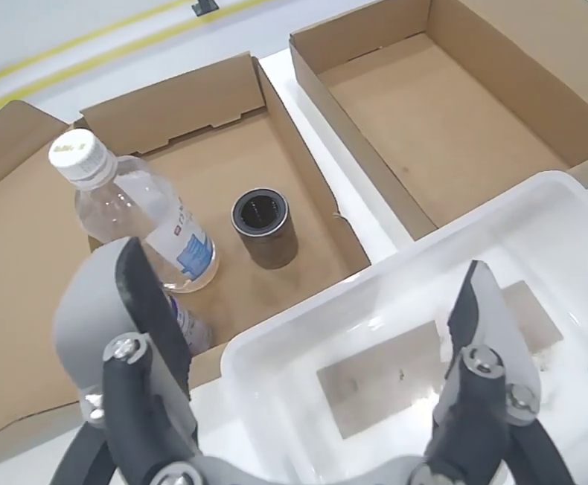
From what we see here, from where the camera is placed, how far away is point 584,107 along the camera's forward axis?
33.8 centimetres

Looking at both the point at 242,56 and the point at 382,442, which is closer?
the point at 382,442

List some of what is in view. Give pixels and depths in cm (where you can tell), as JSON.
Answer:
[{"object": "dark metal cylinder", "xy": [264, 226], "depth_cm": 30.7}, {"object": "clear plastic bottle", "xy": [135, 210]}]

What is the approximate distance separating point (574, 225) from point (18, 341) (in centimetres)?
48.3

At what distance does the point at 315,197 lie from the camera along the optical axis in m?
0.383

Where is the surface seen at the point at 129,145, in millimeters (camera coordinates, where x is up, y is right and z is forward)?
(118, -200, 437)

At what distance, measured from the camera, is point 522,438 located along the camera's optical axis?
79mm

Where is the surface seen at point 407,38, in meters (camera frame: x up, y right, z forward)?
(0.291, 0.162, 0.501)

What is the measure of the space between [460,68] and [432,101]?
7.5cm

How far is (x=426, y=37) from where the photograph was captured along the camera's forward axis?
1.637 feet

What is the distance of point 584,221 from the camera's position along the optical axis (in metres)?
0.258

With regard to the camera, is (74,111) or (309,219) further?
(74,111)

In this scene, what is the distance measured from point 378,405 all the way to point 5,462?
0.341 meters

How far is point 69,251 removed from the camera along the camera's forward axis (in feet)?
1.082

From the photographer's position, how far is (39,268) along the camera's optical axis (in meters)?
0.337

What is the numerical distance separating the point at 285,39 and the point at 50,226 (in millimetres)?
1811

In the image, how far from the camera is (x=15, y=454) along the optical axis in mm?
308

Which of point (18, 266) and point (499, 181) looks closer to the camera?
point (18, 266)
